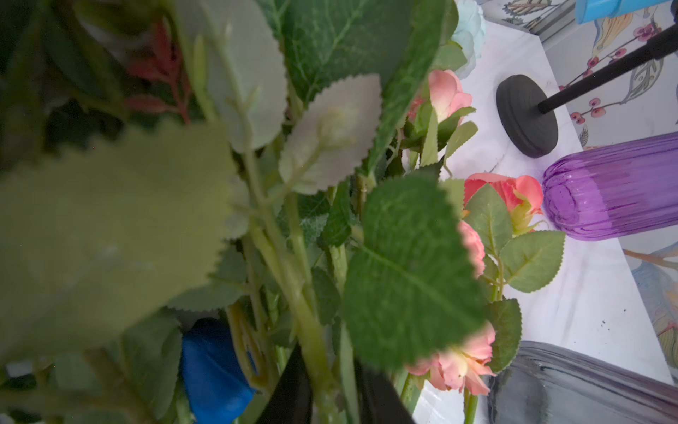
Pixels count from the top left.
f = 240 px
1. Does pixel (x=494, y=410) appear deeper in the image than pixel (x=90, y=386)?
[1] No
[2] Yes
[2] Yes
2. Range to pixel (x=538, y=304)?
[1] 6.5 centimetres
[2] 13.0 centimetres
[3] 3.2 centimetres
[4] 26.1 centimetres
[4] 26.1 centimetres
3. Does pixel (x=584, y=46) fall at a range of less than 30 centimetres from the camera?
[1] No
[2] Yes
[1] No
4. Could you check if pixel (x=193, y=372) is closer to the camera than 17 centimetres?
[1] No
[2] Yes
[2] Yes
